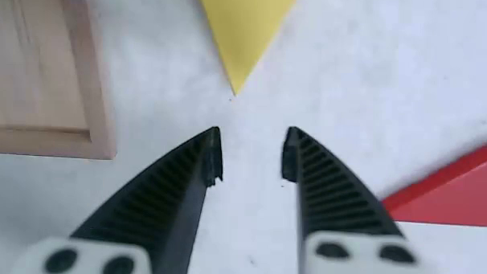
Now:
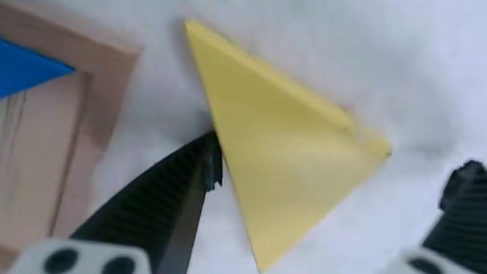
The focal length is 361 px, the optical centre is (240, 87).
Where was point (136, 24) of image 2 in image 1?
out of view
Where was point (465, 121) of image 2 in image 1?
out of view
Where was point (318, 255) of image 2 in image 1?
[303, 36]
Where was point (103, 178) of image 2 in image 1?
[95, 20]
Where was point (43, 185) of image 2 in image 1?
[56, 45]
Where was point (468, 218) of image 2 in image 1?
on the gripper
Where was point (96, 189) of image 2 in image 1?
[94, 33]
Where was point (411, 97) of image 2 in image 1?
out of view
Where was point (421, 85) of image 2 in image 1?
out of view
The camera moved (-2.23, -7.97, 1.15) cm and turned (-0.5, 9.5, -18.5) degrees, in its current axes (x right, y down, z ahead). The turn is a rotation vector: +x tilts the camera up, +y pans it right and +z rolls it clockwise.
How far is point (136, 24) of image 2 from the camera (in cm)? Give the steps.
Same point in image 1: out of view, so can't triangulate
Depth by eye: about 9.8 cm
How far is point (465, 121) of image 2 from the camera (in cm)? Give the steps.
Same point in image 1: out of view, so can't triangulate
Depth by eye: about 10.7 cm
